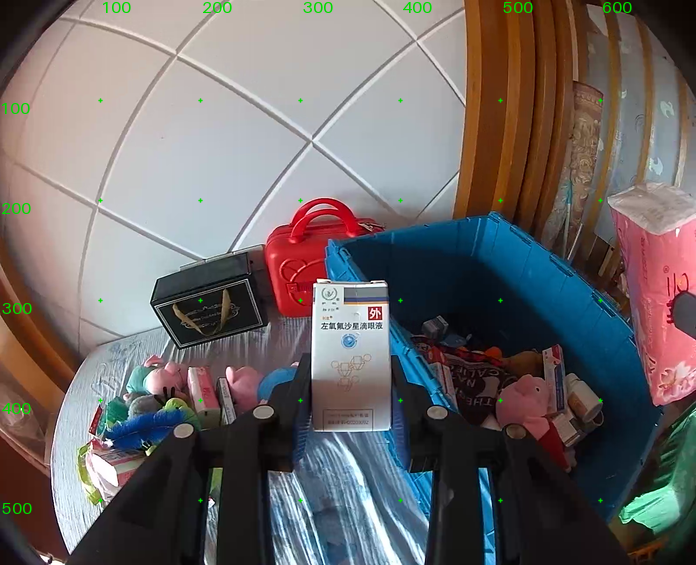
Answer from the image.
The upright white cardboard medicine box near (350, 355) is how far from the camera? 0.103 m
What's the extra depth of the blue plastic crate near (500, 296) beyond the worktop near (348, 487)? 0.164 m
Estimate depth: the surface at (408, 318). 0.627 m
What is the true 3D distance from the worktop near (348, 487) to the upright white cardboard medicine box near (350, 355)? 0.440 m
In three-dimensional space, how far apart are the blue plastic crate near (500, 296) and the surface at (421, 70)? 0.631 m
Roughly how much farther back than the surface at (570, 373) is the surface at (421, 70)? 0.140 m
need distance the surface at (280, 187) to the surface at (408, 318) 0.453 m
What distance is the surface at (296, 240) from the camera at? 0.587 m
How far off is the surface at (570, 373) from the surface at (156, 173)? 0.996 m
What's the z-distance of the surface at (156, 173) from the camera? 0.469 m
